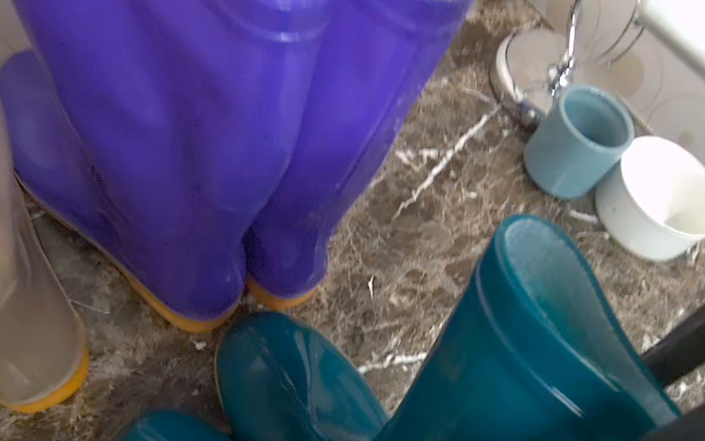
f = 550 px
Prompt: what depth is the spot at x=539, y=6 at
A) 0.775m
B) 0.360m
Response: A

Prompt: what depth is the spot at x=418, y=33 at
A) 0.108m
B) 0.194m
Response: B

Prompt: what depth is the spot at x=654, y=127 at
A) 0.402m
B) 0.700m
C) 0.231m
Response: B

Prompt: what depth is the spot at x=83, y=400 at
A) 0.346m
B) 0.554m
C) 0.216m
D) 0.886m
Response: A

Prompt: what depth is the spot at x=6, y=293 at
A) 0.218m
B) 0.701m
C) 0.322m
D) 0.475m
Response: A

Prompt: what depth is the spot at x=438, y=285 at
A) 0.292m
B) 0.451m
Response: B

